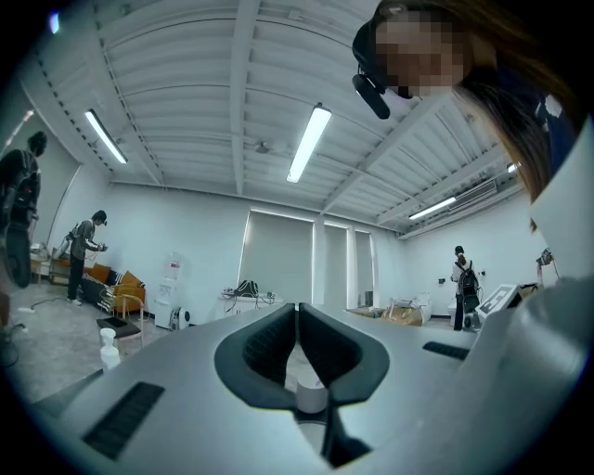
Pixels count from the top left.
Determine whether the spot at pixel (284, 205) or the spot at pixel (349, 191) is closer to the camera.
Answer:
Of the spot at pixel (284, 205) and the spot at pixel (349, 191), the lower depth value goes to the spot at pixel (349, 191).
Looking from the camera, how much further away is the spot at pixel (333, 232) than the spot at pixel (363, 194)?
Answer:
Along the optical axis, the spot at pixel (333, 232) is offset behind the spot at pixel (363, 194) by 0.89 m.
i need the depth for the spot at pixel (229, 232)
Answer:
The distance between the camera and the spot at pixel (229, 232) comes out to 3.12 m.
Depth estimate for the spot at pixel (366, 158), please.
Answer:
Relative to the camera, the spot at pixel (366, 158) sits at a depth of 2.18 m.
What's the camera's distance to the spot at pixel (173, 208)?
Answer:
The depth at the spot at pixel (173, 208) is 2.78 m.
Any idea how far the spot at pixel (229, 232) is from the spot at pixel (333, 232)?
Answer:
As the crow flies, the spot at pixel (229, 232) to the spot at pixel (333, 232) is 2.85 m.
